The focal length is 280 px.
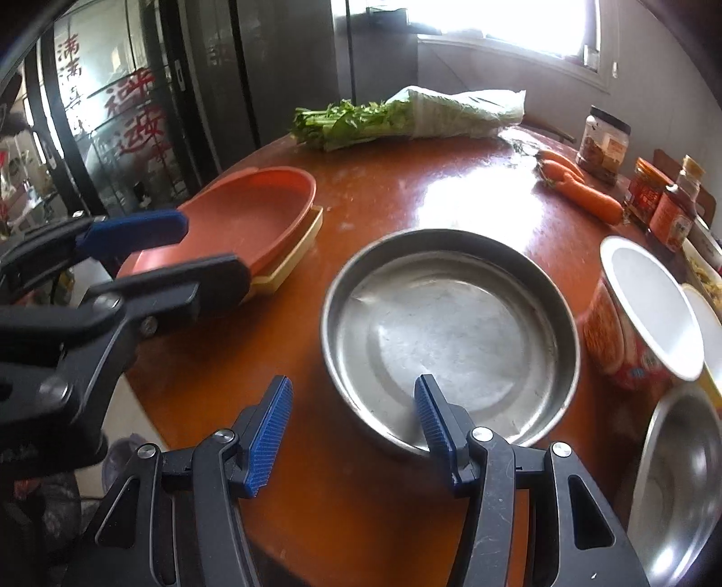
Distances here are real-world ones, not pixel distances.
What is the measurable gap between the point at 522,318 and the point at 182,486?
0.180 metres

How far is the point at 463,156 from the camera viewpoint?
31.9 cm

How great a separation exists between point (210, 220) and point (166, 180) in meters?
1.506

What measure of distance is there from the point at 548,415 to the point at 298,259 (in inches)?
6.28

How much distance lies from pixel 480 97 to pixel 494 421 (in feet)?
1.650

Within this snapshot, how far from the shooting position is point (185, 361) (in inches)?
5.74

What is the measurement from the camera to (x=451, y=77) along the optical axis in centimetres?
91.7

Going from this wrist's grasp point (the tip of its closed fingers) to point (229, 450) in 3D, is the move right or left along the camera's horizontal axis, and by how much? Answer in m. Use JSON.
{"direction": "left", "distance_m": 0.039}

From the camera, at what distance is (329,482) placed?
10.6cm

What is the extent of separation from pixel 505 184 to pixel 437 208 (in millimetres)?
122

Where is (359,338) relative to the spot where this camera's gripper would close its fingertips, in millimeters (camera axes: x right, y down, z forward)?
(1, -21, 14)

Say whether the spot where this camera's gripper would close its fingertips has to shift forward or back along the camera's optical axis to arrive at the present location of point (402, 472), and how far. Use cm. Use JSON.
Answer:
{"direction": "back", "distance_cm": 2.2}

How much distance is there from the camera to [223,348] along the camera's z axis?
0.151 meters

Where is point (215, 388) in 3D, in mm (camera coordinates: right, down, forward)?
(-78, 43, 135)

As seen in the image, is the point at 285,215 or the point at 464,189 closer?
the point at 285,215

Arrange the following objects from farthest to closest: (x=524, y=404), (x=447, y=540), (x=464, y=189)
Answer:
(x=464, y=189) > (x=524, y=404) > (x=447, y=540)

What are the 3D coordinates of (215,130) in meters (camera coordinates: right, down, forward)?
(-0.762, -0.968, 1.138)

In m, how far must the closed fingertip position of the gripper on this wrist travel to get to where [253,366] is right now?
0.059

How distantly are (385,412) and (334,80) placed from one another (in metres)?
0.931

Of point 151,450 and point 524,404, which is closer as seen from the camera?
point 151,450

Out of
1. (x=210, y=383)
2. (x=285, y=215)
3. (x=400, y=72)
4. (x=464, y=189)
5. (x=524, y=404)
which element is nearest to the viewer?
(x=524, y=404)

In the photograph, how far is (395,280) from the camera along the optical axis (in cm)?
16.4

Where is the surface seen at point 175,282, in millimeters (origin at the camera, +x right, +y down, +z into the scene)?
(-51, -7, 66)

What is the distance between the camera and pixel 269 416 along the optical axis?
8.9 cm

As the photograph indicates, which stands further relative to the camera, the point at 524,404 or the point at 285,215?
the point at 285,215

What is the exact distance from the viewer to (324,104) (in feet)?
2.432

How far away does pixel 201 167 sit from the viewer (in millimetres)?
1286
